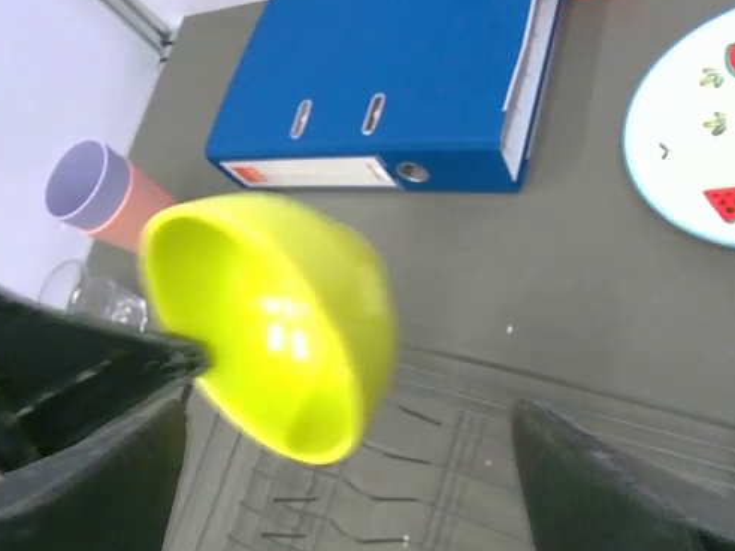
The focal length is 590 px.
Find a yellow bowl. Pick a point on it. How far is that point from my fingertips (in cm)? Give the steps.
Where the fingertips would meet: pixel (348, 411), depth ≈ 14.9 cm
Yellow bowl: pixel (251, 275), depth ≈ 25.6 cm
Forward = object depth - fingertip depth = 25.6 - 14.9 = 10.7 cm
Right of the fingertips ≈ -4.5 cm
Down from the fingertips ≈ -4.5 cm
Distance = √(forward² + right² + down²) = √(10.7² + (-4.5)² + (-4.5)²) = 12.4 cm
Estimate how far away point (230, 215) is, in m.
0.195
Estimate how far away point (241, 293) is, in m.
0.259
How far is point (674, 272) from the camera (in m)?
0.423
